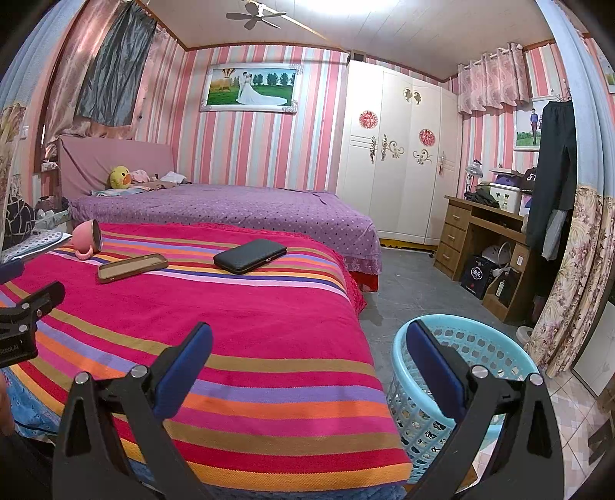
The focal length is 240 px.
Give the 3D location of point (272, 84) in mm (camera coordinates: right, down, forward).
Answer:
(-483, -2237, 2557)

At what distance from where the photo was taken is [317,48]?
94.08 inches

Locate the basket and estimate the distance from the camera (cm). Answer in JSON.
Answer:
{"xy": [473, 346], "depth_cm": 32.3}

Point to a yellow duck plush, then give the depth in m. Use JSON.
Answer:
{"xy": [119, 177], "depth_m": 1.526}

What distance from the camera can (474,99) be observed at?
1.85 meters

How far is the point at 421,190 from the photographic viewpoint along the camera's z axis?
2.51 meters

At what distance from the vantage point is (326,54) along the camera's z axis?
2428mm

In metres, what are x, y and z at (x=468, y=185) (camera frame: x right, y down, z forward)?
(1.773, -0.744, 2.114)

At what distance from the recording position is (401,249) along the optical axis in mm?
2677

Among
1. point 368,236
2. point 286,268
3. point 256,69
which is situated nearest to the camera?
point 286,268

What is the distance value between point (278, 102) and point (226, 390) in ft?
10.68

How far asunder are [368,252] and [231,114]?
2716 millimetres

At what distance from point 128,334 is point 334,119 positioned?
3.22 meters

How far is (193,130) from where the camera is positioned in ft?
8.83

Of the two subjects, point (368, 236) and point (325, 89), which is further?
point (325, 89)

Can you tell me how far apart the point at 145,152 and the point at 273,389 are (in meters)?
2.96

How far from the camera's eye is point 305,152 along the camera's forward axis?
291.5cm

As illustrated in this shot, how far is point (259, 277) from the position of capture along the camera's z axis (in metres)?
0.41

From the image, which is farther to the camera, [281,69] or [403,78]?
[281,69]
